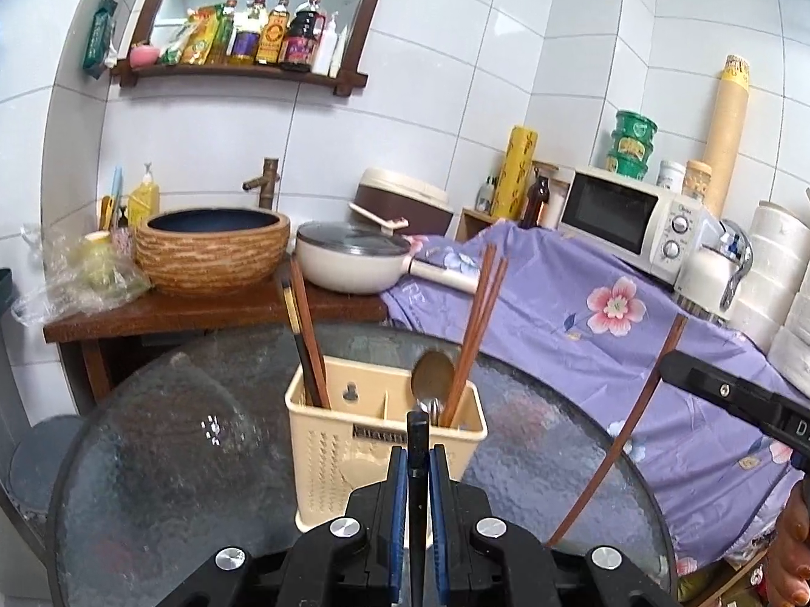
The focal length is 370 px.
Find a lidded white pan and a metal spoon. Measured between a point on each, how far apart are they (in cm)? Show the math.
Lidded white pan: at (355, 256), depth ≈ 76.9 cm
Metal spoon: at (431, 377), depth ≈ 29.5 cm
Difference across the image ≈ 27.7 cm
Depth difference = 76.9 - 29.5 = 47.4 cm
Total distance = sqrt(difference across the image^2 + depth difference^2) = sqrt(27.7^2 + 47.4^2) = 54.9 cm
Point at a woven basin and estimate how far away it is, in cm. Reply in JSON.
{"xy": [211, 248], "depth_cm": 61.5}
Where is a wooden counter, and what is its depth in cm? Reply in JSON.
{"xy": [208, 317], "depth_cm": 64.3}
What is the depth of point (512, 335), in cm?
86.4
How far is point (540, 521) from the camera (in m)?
0.385
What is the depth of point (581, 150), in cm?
105.8
